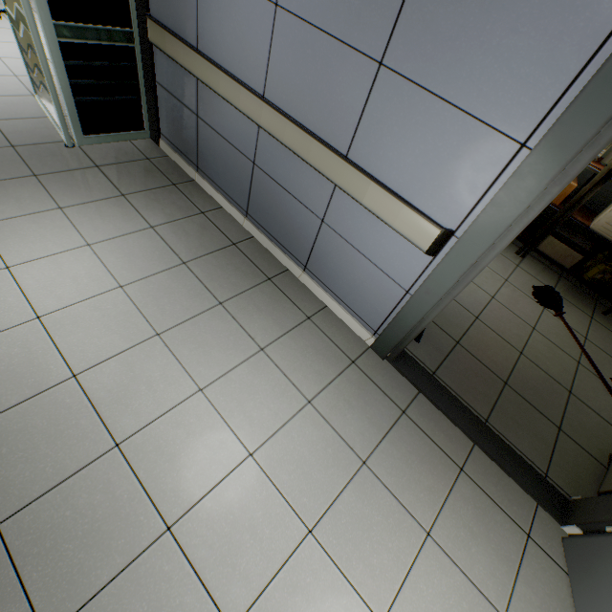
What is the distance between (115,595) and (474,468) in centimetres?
212

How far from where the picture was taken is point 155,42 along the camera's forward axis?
2645mm

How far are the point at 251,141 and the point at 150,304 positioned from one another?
149 centimetres

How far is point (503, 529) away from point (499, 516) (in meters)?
0.06

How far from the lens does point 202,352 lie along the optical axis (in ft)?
6.82

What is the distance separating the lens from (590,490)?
2229 millimetres

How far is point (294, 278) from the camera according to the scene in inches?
108

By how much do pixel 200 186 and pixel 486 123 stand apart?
2.69 m

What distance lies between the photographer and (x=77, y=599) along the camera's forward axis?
4.16ft

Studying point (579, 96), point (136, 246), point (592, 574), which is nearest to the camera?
point (579, 96)

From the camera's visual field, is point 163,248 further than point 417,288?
Yes

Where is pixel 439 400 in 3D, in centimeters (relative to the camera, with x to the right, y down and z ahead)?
(101, 72, 232)

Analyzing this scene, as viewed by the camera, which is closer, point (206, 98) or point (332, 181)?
point (332, 181)

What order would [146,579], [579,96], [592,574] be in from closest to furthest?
[579,96], [146,579], [592,574]

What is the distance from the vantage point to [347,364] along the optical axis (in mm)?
2334

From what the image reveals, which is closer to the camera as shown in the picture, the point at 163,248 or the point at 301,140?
the point at 301,140

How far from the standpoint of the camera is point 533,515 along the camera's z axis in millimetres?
1996

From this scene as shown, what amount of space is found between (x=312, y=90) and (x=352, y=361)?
1.85m

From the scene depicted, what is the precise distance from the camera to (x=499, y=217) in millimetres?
1469

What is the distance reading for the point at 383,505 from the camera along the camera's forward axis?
1796 millimetres

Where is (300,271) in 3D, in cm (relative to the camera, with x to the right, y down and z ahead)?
(-5, -31, 270)

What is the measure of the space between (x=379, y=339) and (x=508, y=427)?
1.21 m

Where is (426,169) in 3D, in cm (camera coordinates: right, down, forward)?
(64, -73, 163)
